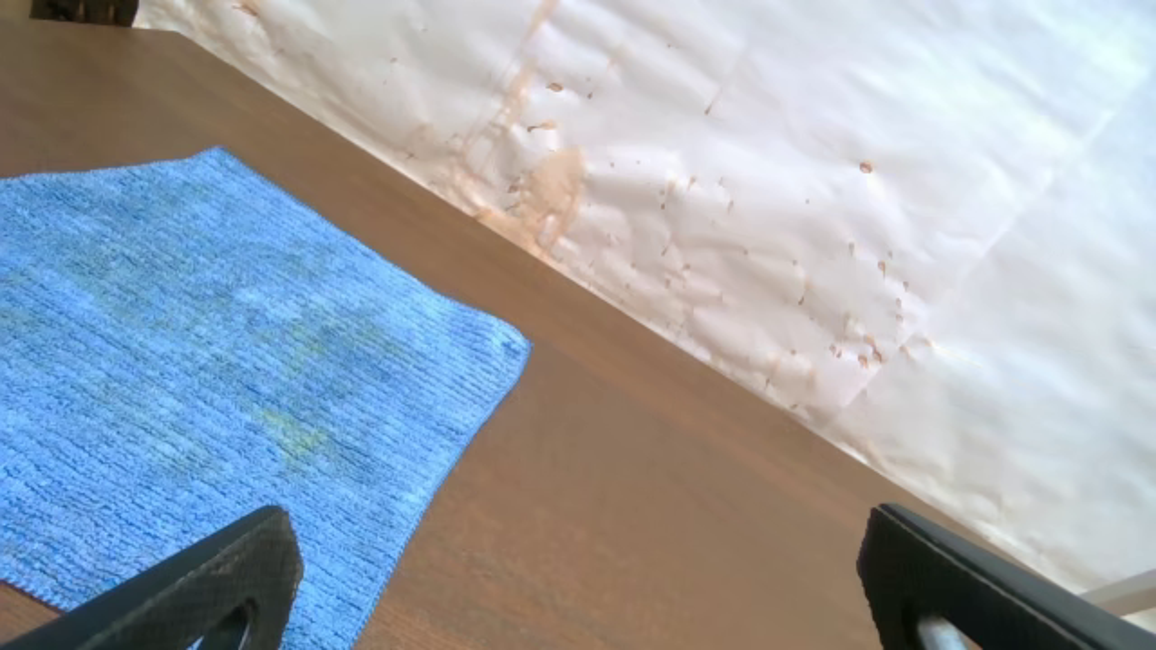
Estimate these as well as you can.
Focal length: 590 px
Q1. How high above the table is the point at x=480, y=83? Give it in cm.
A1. 12.2 centimeters.

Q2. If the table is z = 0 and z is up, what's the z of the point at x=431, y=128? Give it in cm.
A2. 5.7 centimeters.

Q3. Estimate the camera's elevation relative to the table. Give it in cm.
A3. 24.6 centimeters.

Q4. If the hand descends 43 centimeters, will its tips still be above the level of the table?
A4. No.

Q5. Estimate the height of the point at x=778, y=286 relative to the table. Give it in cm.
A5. 11.1 centimeters.

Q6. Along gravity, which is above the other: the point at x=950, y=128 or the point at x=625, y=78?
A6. The point at x=950, y=128.

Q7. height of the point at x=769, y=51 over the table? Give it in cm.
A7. 28.3 centimeters.

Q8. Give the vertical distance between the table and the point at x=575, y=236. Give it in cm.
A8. 4.0 centimeters.

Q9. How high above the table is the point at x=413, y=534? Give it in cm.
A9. 0.0 centimeters.

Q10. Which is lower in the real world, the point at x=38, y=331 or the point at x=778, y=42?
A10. The point at x=38, y=331.

